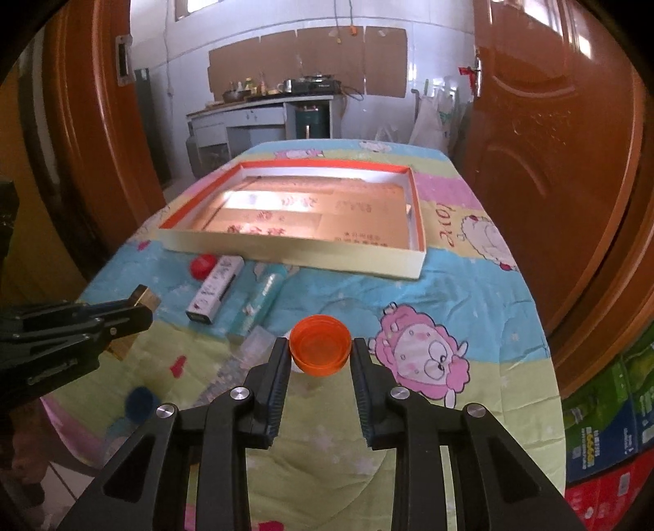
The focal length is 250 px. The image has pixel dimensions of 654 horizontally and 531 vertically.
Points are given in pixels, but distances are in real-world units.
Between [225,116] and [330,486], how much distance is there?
2.099 metres

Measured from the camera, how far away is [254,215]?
1.020 feet

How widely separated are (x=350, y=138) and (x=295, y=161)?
1.814 meters

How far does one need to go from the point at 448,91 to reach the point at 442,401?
229.7 cm

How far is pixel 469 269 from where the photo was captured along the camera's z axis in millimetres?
229

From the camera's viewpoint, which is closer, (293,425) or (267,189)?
(293,425)

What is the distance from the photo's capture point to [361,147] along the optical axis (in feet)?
1.850

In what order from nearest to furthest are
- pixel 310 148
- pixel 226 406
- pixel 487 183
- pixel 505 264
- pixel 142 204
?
pixel 226 406 < pixel 505 264 < pixel 142 204 < pixel 310 148 < pixel 487 183

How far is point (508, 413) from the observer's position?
0.403 feet

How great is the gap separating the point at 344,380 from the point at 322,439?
0.140 feet

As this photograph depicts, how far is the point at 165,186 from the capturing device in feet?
7.768

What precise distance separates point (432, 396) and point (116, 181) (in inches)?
18.51

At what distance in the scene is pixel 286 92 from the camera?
139.6 centimetres

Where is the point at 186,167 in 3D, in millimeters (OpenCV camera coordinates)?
(-1580, -1298, 2406)

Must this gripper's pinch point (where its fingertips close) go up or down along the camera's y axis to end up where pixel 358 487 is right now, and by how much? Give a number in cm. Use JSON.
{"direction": "down", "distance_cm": 8.0}

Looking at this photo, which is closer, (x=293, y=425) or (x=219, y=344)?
(x=293, y=425)

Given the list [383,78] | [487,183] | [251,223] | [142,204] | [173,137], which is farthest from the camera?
[173,137]

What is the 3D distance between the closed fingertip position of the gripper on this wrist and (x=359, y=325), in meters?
0.065

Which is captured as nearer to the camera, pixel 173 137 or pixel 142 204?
pixel 142 204

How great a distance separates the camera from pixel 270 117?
149.8 cm

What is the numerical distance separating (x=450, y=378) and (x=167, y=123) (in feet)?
10.485

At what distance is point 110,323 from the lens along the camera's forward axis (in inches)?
4.63

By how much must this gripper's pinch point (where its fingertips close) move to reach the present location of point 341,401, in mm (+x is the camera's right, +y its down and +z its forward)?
(11, 41, 17)

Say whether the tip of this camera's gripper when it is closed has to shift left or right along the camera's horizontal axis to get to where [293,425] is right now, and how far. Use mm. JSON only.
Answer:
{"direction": "left", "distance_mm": 19}

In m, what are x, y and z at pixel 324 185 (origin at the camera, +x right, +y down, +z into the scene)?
(0.003, -0.146, 0.372)

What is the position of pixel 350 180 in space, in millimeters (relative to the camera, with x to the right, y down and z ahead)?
(45, -159, 382)

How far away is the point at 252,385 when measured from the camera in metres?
0.079
